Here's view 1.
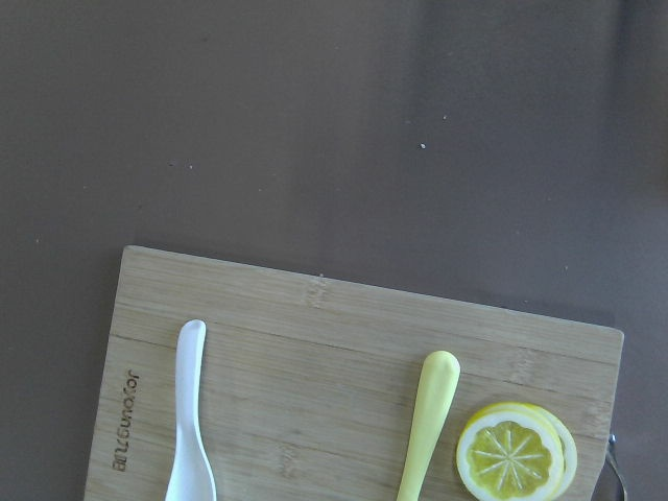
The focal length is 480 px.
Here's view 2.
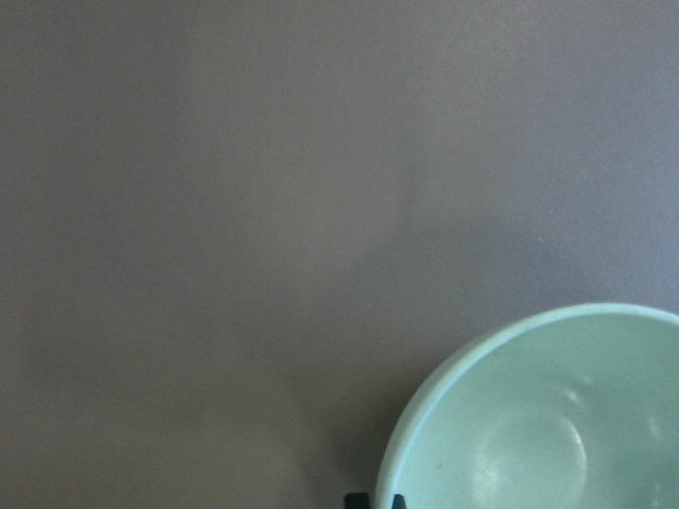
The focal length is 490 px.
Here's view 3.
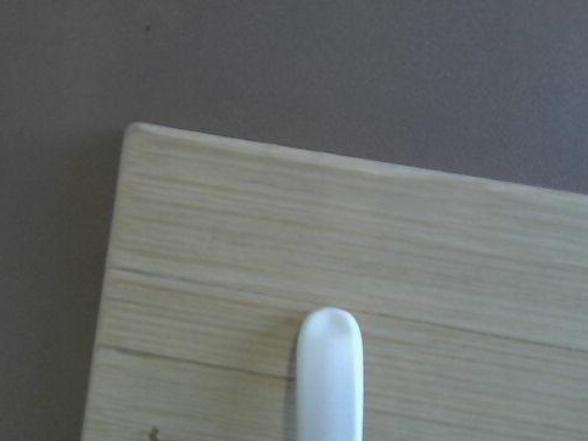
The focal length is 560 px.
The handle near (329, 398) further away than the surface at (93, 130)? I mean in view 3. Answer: nope
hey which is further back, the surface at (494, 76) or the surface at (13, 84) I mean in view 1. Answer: the surface at (13, 84)
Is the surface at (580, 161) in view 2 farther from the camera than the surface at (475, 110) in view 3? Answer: yep
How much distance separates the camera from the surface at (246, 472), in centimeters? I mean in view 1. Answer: about 32.1 cm
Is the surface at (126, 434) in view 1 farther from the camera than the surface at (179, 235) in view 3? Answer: yep
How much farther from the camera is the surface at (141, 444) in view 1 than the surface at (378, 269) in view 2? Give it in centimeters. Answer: 14.9 cm
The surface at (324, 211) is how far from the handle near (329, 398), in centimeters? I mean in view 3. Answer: about 4.9 cm
